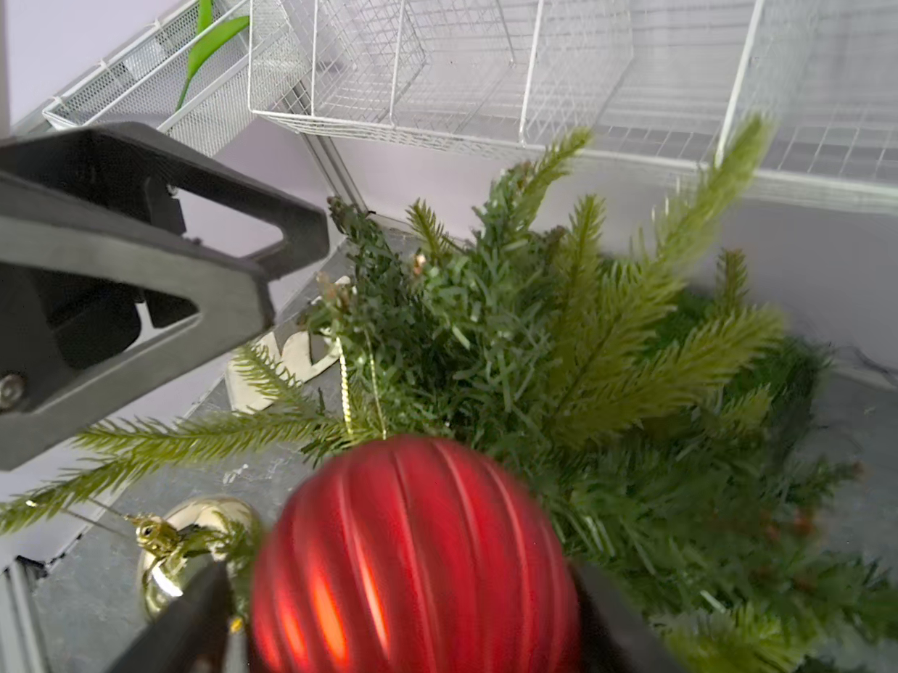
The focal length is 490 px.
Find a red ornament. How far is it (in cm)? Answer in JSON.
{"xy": [414, 650], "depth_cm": 6.3}
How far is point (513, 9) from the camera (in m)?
0.414
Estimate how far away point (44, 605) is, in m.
0.626
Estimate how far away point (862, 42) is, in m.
0.285
